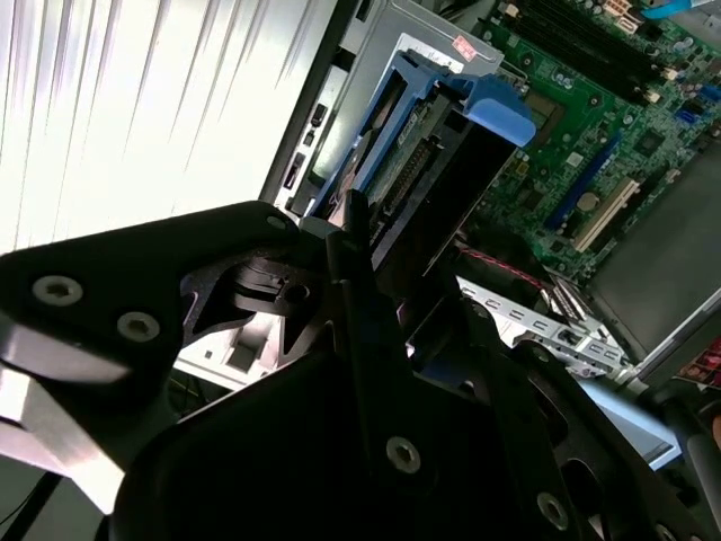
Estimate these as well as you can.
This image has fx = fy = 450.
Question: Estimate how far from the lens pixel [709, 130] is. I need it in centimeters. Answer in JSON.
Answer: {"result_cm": 40.7}

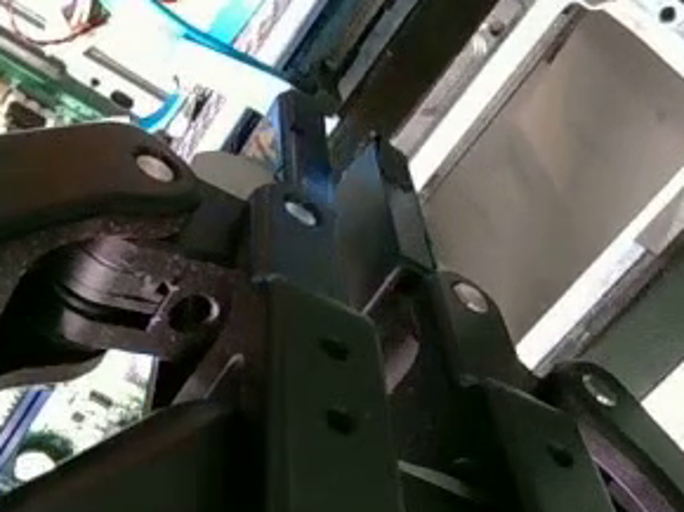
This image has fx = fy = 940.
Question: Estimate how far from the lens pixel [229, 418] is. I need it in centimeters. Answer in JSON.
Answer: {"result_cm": 8.8}

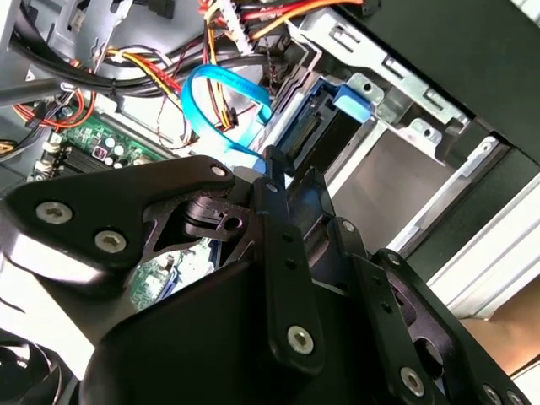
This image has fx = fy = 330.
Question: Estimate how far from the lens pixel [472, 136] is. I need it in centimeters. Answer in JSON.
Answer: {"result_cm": 14.4}

